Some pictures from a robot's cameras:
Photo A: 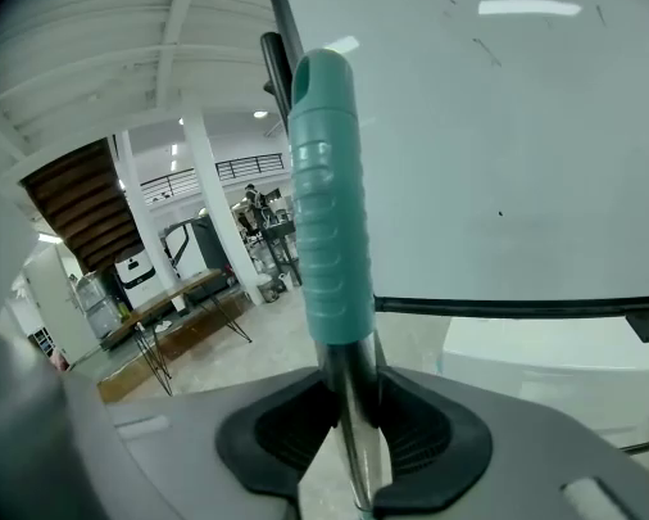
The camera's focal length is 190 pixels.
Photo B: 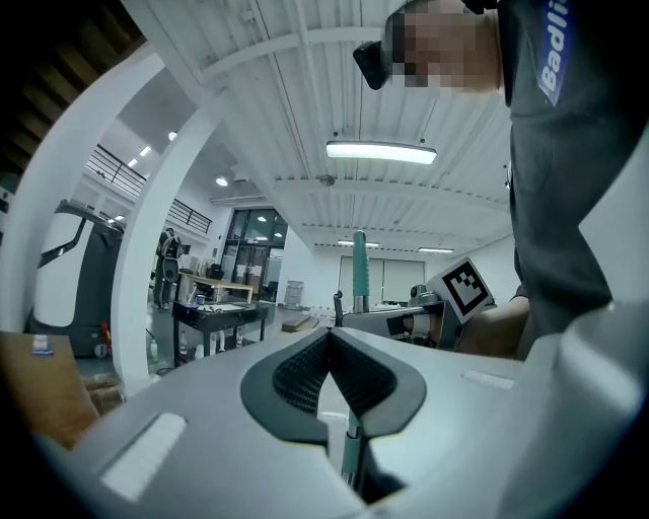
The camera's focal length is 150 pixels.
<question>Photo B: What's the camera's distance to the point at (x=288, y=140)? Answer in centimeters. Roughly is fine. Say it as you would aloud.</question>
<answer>one hundred sixty-two centimetres</answer>
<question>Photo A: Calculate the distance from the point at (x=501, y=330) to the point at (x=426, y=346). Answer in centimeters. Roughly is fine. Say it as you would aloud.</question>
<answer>eighty-one centimetres</answer>
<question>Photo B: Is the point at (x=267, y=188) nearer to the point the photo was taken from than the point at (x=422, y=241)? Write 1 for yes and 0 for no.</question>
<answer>1</answer>
